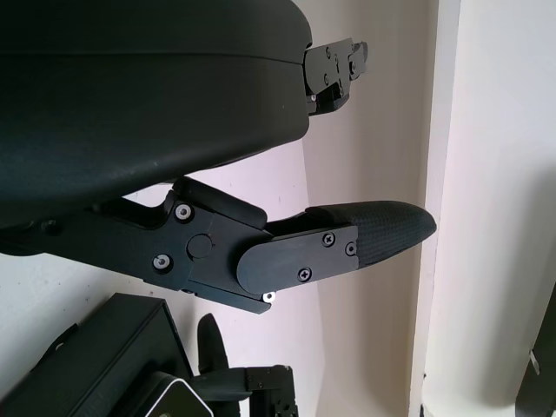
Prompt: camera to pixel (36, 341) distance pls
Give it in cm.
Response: Approx. 15.6cm

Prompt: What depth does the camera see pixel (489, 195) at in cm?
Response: Approx. 49.4cm

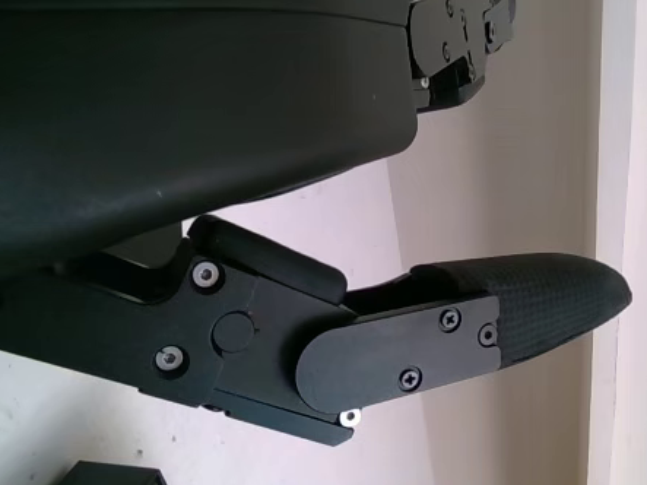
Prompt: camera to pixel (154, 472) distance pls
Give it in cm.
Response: Approx. 19.7cm

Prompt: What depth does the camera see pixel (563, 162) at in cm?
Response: Approx. 47.2cm

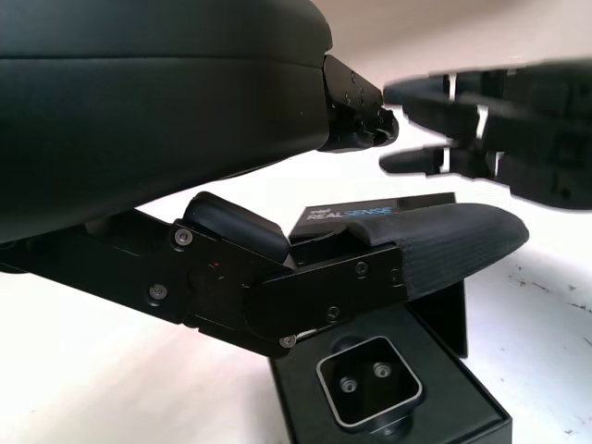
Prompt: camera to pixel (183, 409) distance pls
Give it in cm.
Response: Approx. 22.9cm

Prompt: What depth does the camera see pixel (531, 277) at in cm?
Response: Approx. 24.3cm

